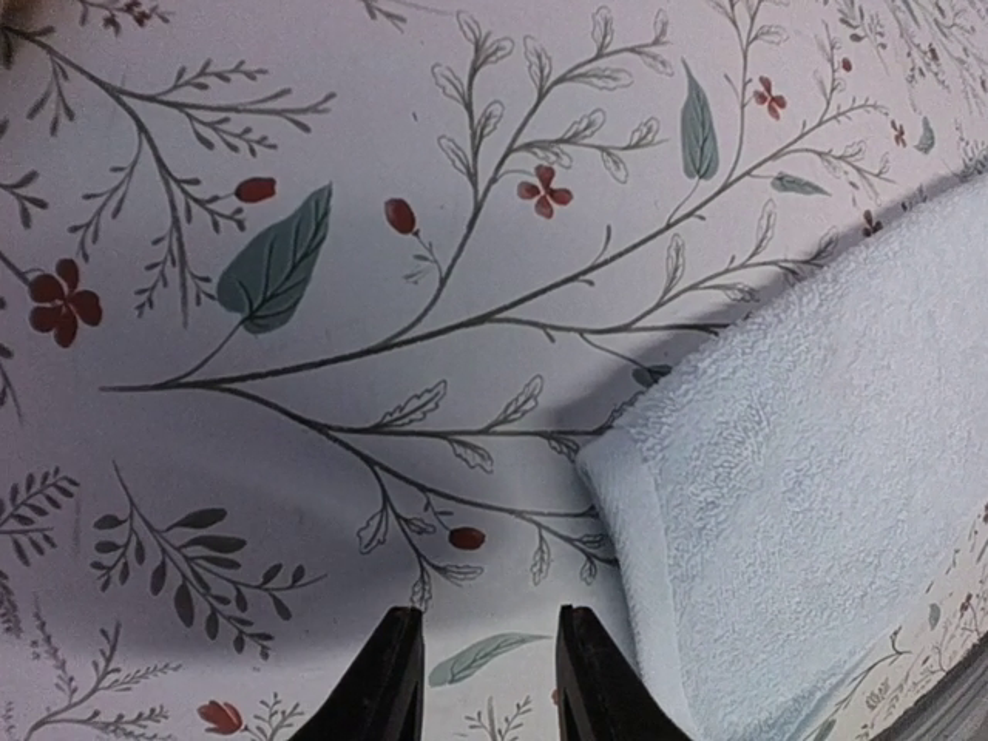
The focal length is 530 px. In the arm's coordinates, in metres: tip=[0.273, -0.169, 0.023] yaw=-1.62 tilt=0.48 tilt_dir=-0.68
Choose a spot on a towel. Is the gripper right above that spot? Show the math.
Towel: at (788, 490)
Going straight down, the gripper lands at: (463, 582)
Offset right in the picture: about 0.102 m
Offset up in the picture: about 0.010 m
Picture right, in the arm's axes = (cos(yaw), sin(yaw)) = (cos(-1.62), sin(-1.62)) = (-0.049, -0.999)
Picture up, in the arm's axes = (-sin(yaw), cos(yaw)) = (0.999, -0.049)
Move = offset right * picture right + offset up * picture up = 0.102 * (-0.049, -0.999) + 0.010 * (0.999, -0.049) = (0.005, -0.102) m
Goal = tip + move = (0.273, -0.169) + (0.005, -0.102) = (0.278, -0.271) m
Distance to move = sqrt(0.005^2 + (-0.102)^2) = 0.102 m
Lined up (within 0.02 m)? 0.102 >= 0.02, so no
